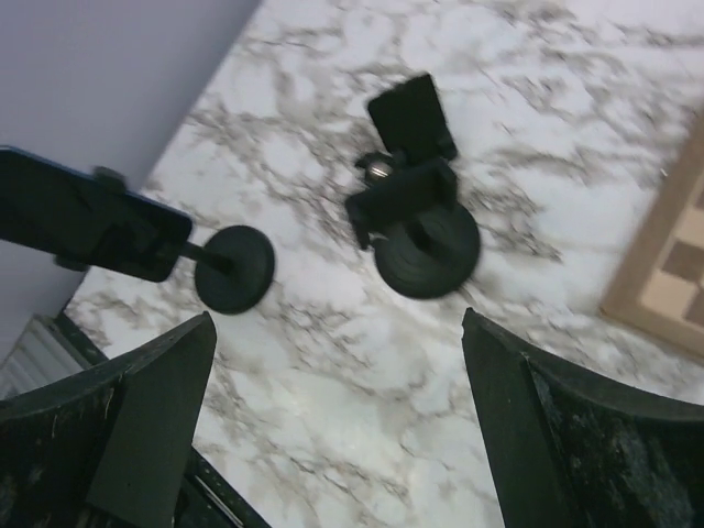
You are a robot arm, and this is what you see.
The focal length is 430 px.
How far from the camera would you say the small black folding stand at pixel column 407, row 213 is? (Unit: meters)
0.290m
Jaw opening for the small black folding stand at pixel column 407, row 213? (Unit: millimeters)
70mm
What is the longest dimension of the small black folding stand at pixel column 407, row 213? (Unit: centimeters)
20.2cm
